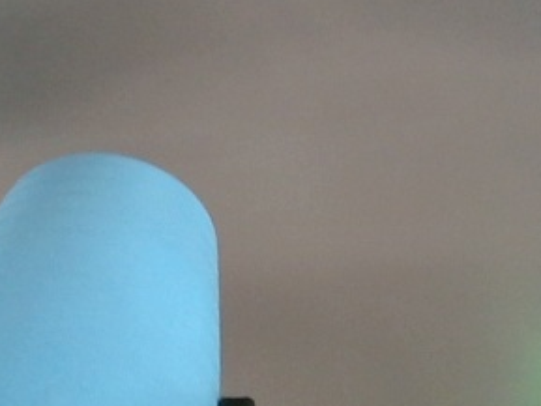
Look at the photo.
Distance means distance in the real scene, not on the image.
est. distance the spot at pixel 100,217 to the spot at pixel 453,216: 286 mm
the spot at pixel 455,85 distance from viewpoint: 349 mm
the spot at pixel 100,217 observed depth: 165 mm
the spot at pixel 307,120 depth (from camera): 366 mm
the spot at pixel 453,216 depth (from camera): 413 mm
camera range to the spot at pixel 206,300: 172 mm
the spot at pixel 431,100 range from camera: 355 mm
